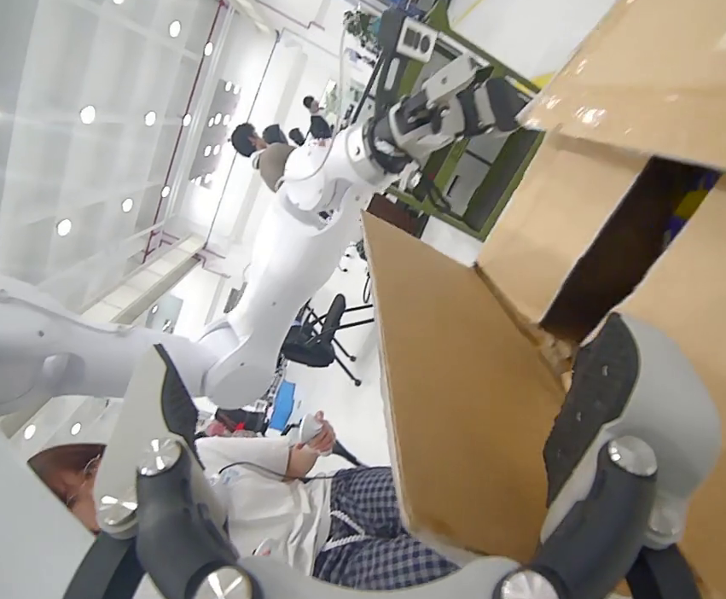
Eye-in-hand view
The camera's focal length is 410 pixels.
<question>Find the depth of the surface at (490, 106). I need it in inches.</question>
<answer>Around 16.7 in.</answer>
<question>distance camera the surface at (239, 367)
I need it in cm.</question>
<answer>Around 59.3 cm.</answer>
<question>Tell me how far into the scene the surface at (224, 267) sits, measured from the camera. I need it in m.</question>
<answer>Around 6.121 m.</answer>
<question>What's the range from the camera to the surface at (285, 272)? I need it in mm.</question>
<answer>Around 551 mm.</answer>
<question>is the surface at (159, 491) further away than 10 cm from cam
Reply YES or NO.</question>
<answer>NO.</answer>
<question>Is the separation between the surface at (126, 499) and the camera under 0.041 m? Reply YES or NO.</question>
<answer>NO.</answer>
